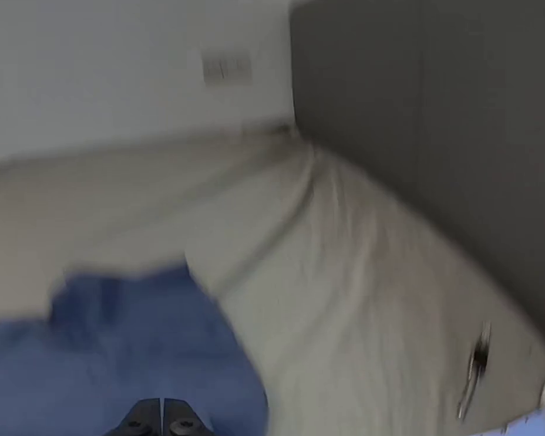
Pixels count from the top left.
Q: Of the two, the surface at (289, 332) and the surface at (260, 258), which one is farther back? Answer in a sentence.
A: Of the surface at (289, 332) and the surface at (260, 258), the more remote from the camera is the surface at (260, 258).
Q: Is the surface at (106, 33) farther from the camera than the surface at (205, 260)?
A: Yep.
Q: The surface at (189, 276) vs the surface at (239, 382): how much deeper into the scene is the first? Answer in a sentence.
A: The difference in camera distance, the surface at (189, 276) minus the surface at (239, 382), is 0.147 m.
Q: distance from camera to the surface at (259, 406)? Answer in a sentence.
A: Measured from the camera, the surface at (259, 406) is 0.277 m away.
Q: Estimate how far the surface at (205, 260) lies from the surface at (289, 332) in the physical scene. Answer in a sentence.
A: Going straight from the surface at (289, 332) to the surface at (205, 260) covers 0.186 m.
